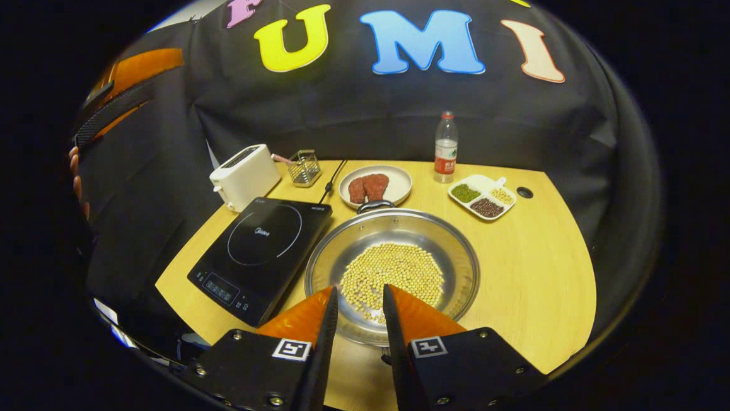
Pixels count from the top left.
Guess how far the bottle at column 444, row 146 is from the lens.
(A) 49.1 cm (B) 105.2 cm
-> A
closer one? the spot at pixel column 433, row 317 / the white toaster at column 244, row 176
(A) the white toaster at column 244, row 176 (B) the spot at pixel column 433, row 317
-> B
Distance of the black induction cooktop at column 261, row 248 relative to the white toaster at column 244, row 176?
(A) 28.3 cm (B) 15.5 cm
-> A
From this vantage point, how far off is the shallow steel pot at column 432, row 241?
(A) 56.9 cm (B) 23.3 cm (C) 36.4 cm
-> C
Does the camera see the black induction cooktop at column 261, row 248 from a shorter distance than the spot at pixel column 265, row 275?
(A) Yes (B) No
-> B
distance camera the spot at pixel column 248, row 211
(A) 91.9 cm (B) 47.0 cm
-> B
